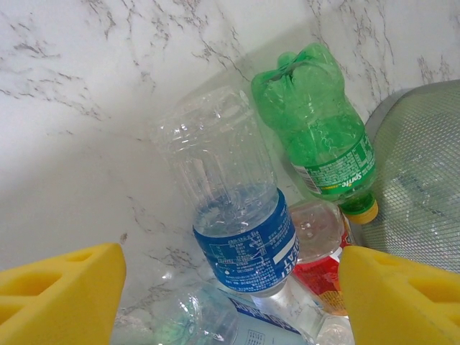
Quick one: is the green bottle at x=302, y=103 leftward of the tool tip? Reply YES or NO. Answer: NO.
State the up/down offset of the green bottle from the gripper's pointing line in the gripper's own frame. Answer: Up: 22 mm.
